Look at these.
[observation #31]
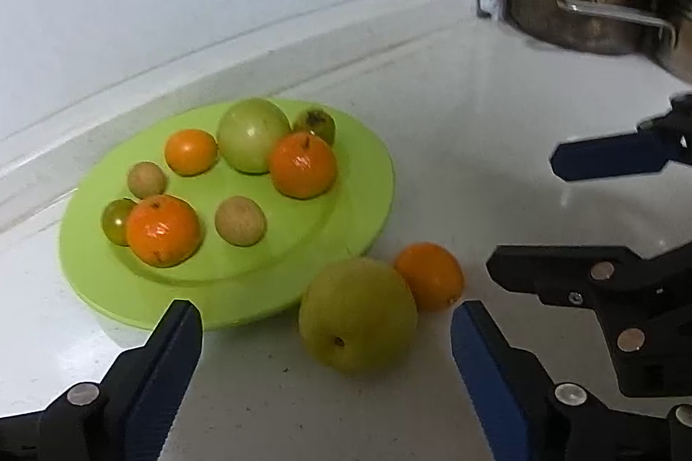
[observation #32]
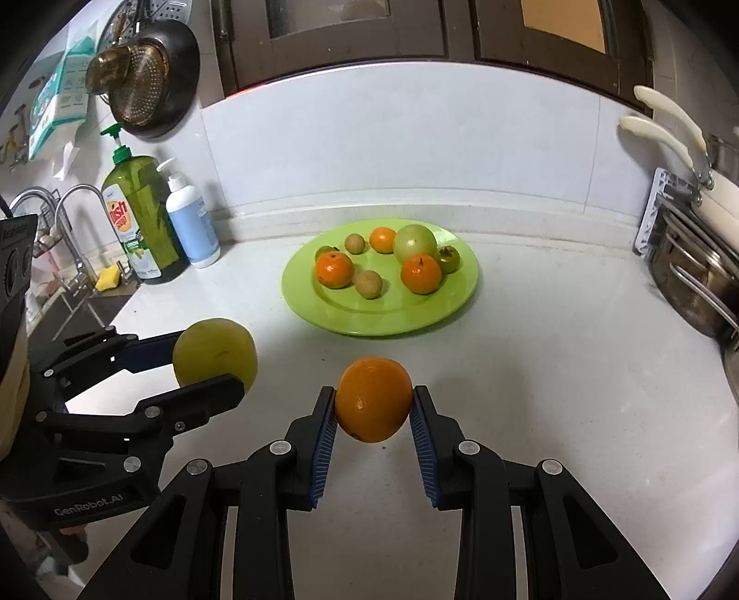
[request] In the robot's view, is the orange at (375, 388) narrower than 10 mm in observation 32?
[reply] No
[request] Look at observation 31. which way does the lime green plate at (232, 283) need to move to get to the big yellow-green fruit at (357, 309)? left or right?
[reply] Right
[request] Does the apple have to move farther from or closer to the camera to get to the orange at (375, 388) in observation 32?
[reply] Closer
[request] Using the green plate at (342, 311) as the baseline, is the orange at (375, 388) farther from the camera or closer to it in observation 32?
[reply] Closer
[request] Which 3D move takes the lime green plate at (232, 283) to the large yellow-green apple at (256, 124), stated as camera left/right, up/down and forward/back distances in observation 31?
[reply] 4 mm right, then 89 mm up, then 57 mm forward
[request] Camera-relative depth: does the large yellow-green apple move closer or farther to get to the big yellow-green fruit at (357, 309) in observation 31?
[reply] Closer
